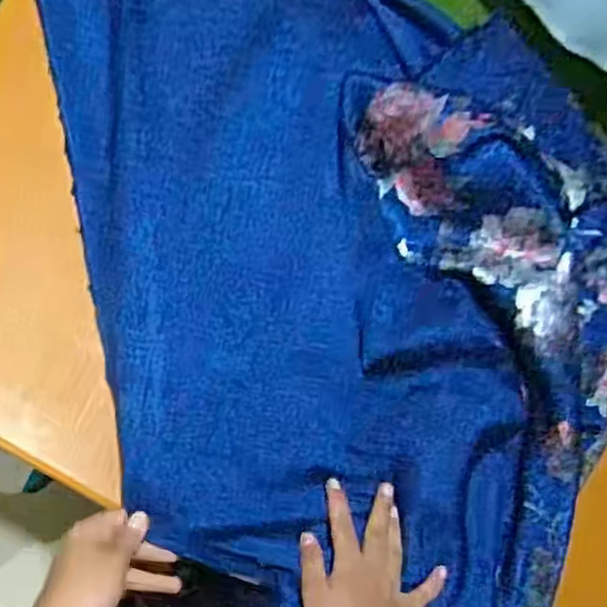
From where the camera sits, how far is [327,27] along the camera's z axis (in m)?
0.666

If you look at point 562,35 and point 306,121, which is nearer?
point 306,121

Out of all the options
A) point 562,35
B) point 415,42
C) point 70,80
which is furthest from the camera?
point 562,35

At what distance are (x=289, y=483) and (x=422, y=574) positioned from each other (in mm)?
131

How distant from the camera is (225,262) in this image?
0.592m

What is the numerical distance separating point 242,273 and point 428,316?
15.8cm

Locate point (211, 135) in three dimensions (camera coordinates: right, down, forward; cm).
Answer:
(-8.1, -13.0, 60.7)

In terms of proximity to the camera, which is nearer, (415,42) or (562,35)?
(415,42)

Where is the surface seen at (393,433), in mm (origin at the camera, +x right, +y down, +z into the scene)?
(74, 114, 593)

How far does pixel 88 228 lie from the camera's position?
21.59 inches

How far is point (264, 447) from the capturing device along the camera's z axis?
0.567 meters

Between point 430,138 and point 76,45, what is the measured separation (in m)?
0.285

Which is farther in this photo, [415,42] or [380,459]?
[415,42]

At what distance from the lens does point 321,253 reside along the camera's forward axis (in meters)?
0.621

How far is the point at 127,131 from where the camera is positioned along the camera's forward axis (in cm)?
57.7

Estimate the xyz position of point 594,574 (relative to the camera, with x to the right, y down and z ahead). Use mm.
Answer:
(284, 273, 699)

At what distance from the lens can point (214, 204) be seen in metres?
0.597

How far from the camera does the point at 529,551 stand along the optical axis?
590mm

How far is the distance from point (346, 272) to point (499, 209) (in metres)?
0.125

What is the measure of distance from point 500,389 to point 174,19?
40.1cm

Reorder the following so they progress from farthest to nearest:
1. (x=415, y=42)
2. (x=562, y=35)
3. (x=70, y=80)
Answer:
(x=562, y=35) → (x=415, y=42) → (x=70, y=80)

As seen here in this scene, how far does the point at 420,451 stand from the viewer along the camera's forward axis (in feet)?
1.925

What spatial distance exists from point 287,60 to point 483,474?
1.252ft
